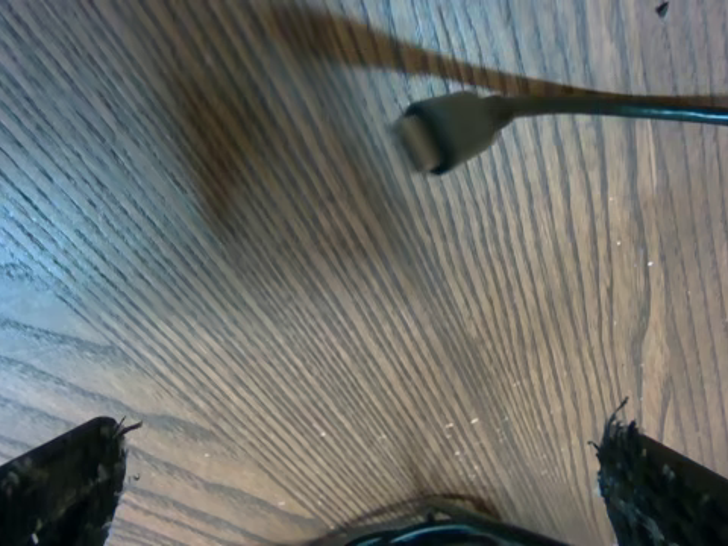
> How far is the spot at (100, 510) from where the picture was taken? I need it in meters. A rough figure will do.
0.09 m.
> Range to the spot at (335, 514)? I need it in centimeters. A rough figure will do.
21 cm.
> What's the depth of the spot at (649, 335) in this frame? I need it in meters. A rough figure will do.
0.19 m.
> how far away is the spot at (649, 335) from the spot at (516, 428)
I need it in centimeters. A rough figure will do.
7 cm.
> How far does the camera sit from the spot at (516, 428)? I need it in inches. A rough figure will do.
8 in.
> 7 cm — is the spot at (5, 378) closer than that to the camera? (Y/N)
N.
